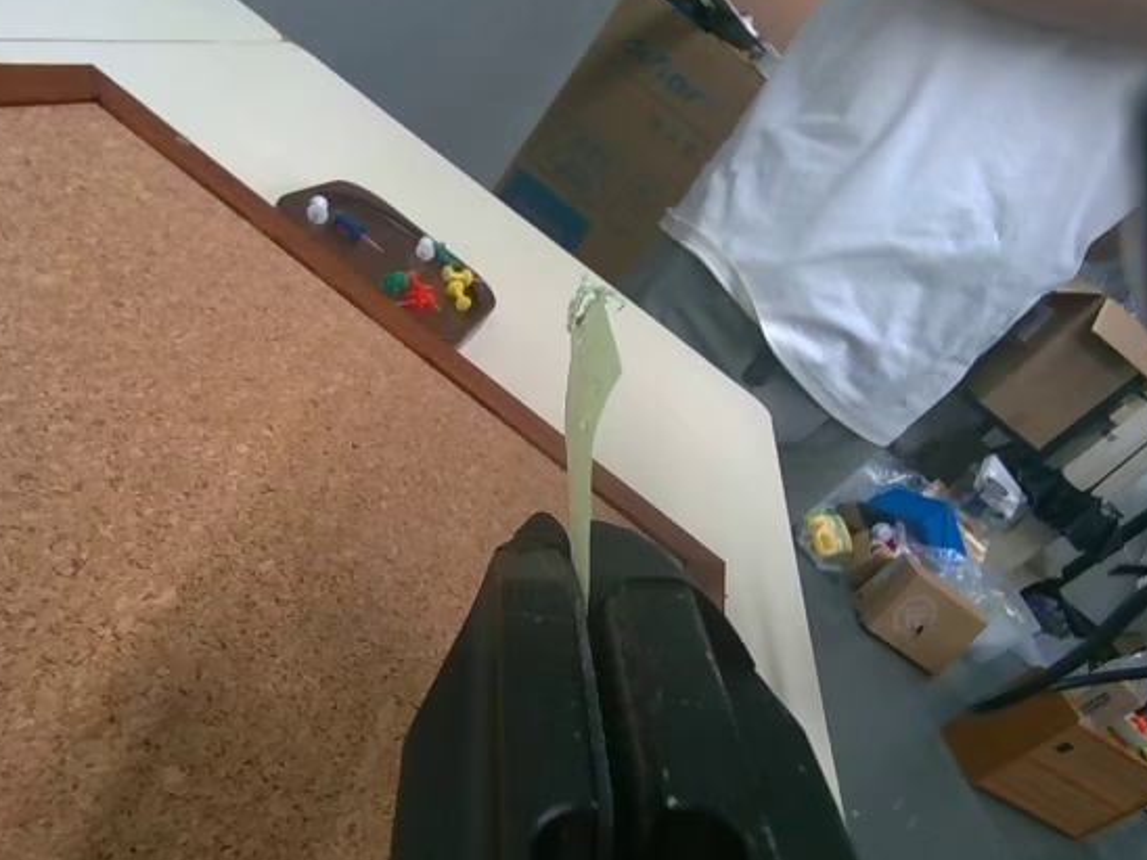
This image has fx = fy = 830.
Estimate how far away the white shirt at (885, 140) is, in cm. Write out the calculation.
Actual size: about 30.6 cm
Endpoints: (786, 55), (1055, 285)
Size in the image = sqrt((1055 - 786)^2 + (285 - 55)^2) = 354 px
Distance from the camera = focal length * actual size / size in the image = 830 * 30.6 / 354 = 71.7 cm
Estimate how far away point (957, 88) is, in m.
0.626
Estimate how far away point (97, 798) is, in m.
0.126
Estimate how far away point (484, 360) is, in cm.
34.3
